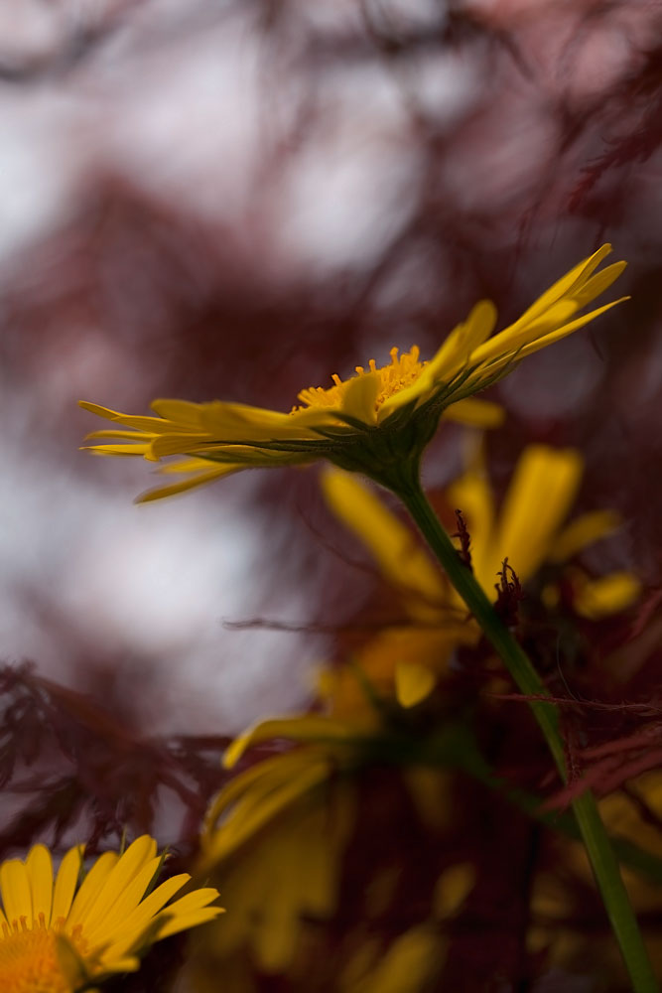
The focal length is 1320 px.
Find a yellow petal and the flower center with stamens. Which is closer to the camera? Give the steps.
Yellow petal: at (386, 540), depth ≈ 16.4 cm
Flower center with stamens: at (385, 373), depth ≈ 12.6 cm
Comparison: 12.6 < 16.4
Closer to the camera: flower center with stamens
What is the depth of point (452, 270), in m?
0.174
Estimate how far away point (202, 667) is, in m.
0.189
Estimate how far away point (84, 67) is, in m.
0.205
